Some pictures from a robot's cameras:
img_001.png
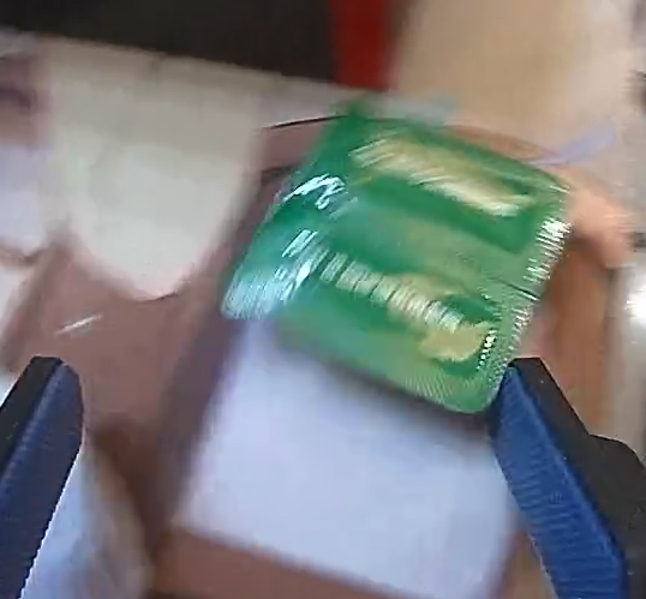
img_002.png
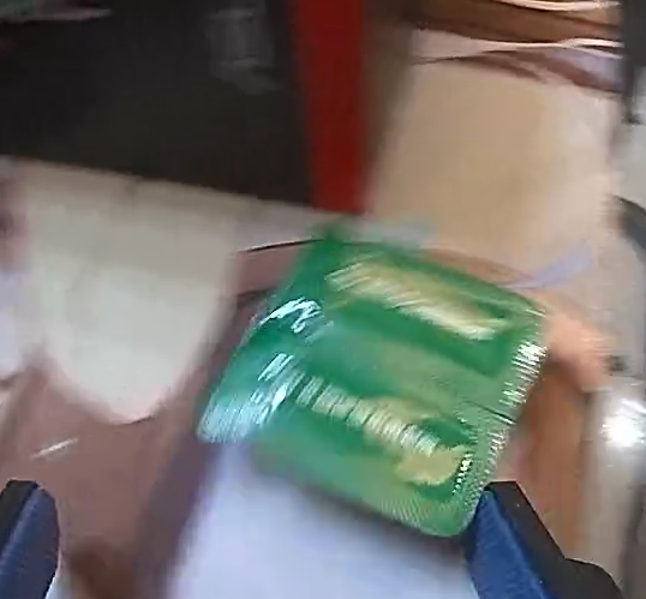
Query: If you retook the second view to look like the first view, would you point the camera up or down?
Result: down
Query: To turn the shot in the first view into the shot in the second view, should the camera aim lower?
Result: no
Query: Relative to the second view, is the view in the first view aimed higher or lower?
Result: lower
